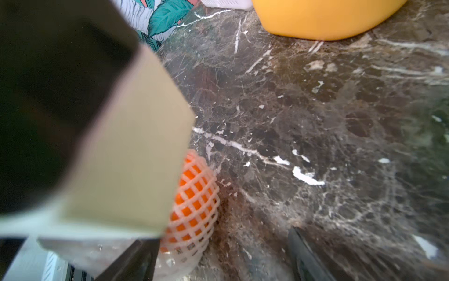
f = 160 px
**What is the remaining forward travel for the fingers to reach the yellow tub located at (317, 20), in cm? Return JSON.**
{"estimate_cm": 10.3}

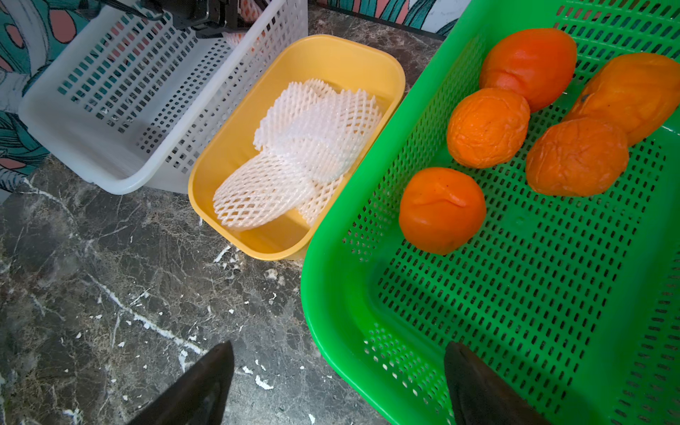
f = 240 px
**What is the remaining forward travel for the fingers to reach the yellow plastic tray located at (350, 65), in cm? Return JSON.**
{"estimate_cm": 26.9}

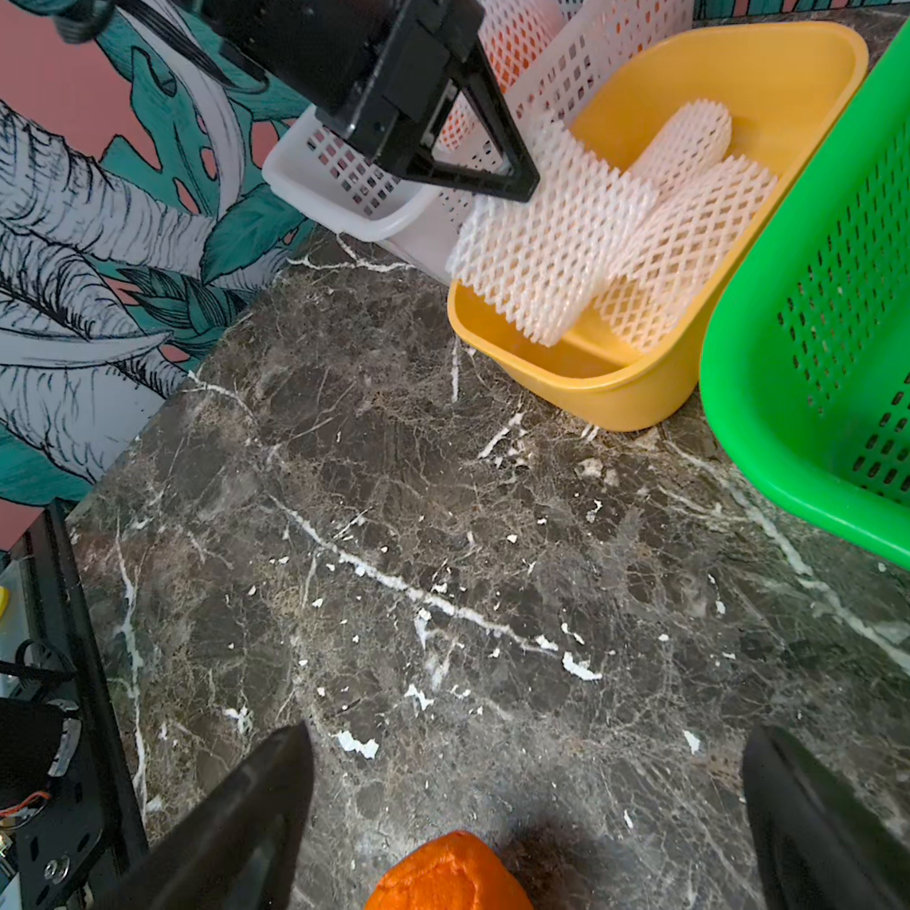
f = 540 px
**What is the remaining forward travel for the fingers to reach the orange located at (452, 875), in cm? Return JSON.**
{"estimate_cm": 4.7}

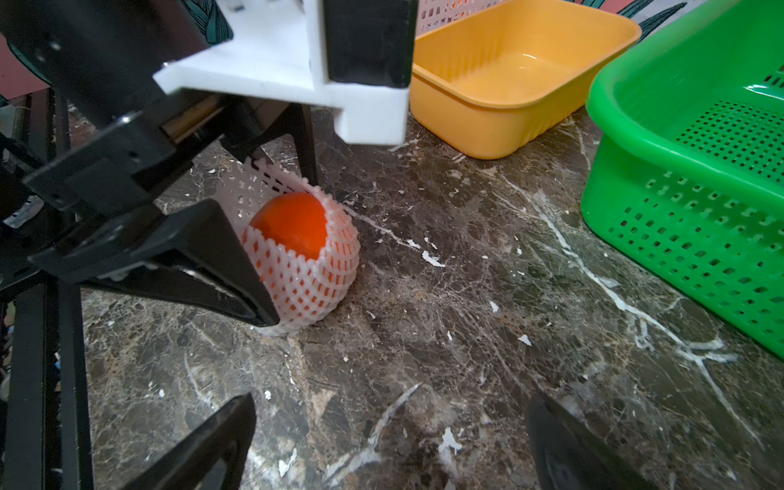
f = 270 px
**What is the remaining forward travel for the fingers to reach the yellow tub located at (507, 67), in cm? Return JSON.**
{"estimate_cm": 39.2}

